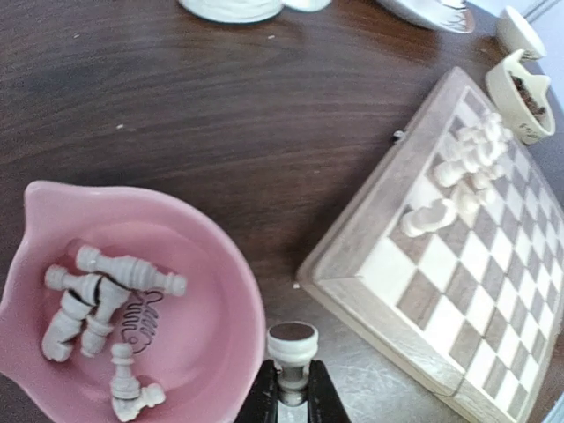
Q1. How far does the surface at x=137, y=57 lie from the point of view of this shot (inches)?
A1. 7 in

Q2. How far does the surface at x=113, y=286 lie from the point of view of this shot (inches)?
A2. 5 in

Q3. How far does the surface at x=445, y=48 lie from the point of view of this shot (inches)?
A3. 12 in

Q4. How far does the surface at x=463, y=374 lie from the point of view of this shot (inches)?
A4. 7 in

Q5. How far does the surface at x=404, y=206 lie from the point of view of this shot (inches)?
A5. 7 in

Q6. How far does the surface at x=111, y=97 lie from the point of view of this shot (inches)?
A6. 7 in

